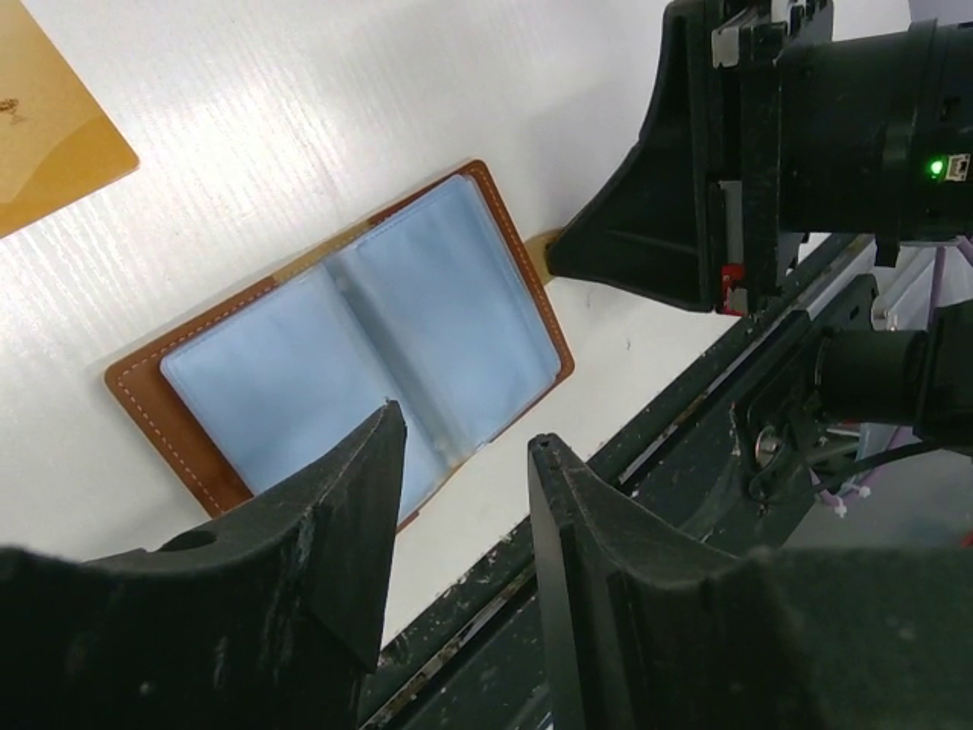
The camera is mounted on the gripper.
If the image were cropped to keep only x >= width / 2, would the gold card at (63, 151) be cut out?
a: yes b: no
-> a
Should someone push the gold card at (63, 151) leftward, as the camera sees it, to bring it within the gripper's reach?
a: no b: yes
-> a
